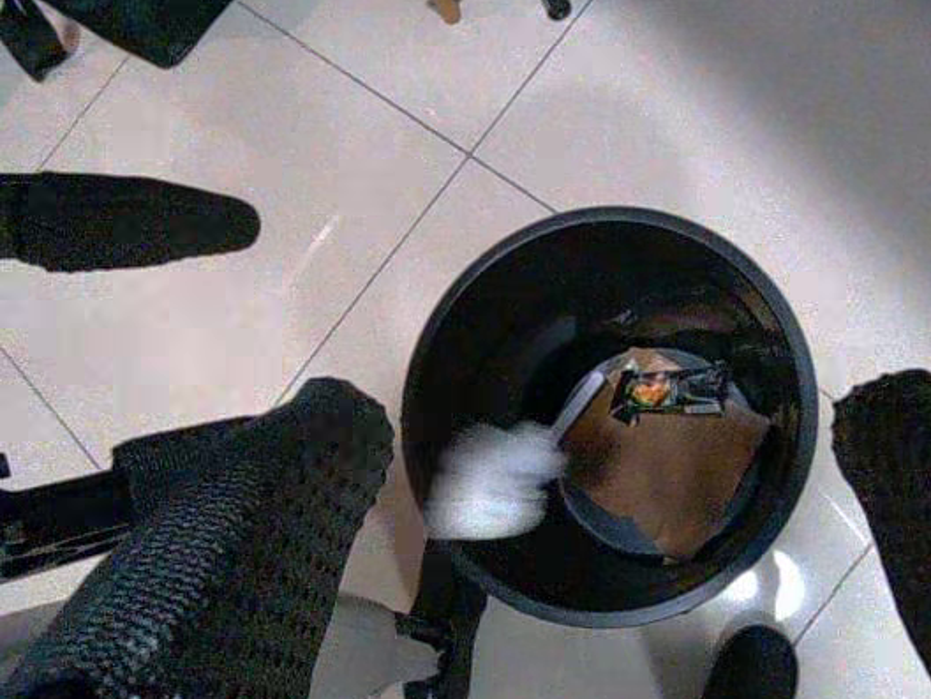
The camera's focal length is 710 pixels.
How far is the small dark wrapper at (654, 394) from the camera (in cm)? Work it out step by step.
Actual size ≈ 9.8 cm
Opposite edges: (613, 397), (728, 390)
Size in the image = √((728 - 613)² + (397 - 390)²) = 115 px
Depth = focal length · actual size / size in the image = 710 · 9.8 / 115 = 60.5 cm
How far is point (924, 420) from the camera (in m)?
0.084
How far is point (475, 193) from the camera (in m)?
0.754
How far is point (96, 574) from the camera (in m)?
0.061
